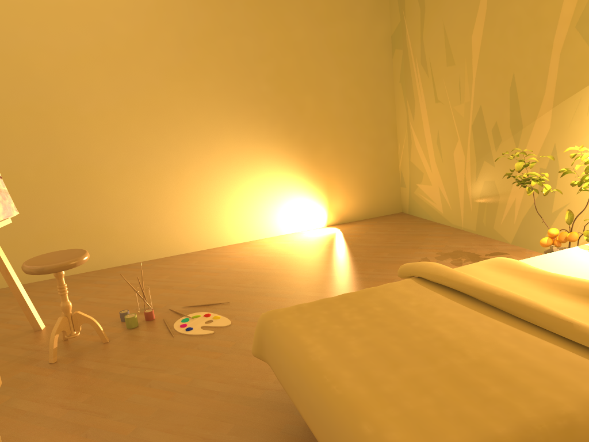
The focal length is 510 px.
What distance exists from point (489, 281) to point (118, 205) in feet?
11.1

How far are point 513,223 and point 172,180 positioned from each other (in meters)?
2.90

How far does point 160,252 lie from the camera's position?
4.70 metres

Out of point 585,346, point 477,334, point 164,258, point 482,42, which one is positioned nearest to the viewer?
point 585,346

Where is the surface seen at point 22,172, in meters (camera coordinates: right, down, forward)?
(-2.24, -0.40, 4.21)

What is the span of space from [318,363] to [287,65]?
12.2 feet

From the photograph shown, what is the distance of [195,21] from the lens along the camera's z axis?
14.6 feet

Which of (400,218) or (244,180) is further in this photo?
(400,218)

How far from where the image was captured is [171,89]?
448cm

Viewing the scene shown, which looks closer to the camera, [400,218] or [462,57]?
[462,57]

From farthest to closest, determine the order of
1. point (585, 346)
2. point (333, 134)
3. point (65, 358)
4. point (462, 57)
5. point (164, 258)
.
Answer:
point (333, 134) → point (164, 258) → point (462, 57) → point (65, 358) → point (585, 346)

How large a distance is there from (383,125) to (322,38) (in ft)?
3.50

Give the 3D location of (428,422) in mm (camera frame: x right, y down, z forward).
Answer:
(332, 500, 1266)

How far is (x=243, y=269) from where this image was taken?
162 inches

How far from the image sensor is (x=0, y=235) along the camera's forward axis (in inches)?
167

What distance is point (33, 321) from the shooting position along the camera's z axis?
3.26 metres

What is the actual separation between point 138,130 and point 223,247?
1.30 metres

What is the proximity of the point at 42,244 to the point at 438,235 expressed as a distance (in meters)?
3.41

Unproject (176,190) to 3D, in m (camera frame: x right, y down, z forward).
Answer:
(-1.07, -0.28, 4.65)

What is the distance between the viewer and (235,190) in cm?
483

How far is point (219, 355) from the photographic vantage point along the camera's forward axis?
2669mm

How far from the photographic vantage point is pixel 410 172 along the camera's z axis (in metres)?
5.19

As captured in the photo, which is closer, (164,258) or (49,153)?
(49,153)
